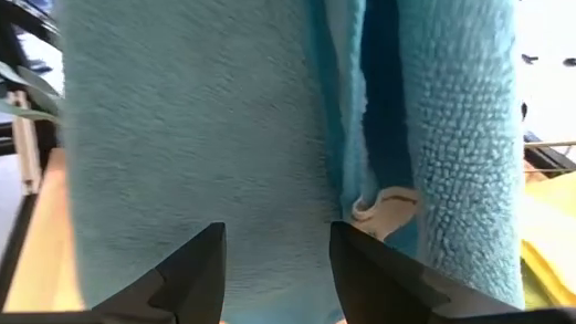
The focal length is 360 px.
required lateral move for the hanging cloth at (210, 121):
left
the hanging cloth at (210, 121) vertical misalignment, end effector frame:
0.031 m up
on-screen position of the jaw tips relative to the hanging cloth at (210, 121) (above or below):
below
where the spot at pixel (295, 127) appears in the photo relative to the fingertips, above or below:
above
